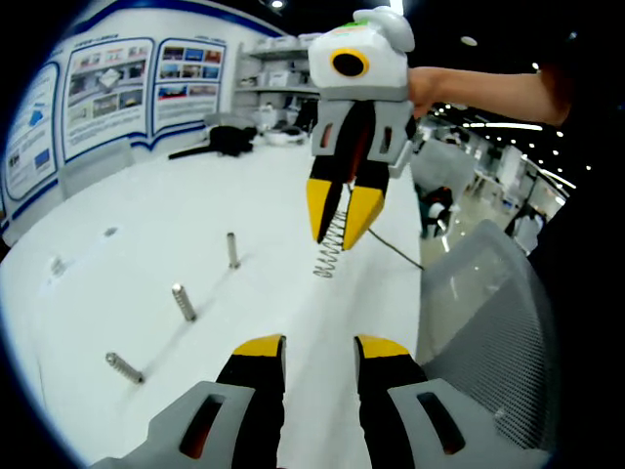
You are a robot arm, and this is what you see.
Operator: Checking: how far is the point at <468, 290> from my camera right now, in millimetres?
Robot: Maybe 236 millimetres.
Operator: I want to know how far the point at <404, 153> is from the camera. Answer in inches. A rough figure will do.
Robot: Roughly 5 inches.
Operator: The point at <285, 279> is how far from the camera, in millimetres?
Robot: Looks like 288 millimetres.
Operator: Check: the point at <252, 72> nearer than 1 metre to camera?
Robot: No
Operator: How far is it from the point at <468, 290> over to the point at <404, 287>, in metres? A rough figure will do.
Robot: Around 0.11 metres.
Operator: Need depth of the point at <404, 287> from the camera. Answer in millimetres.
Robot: Maybe 306 millimetres.
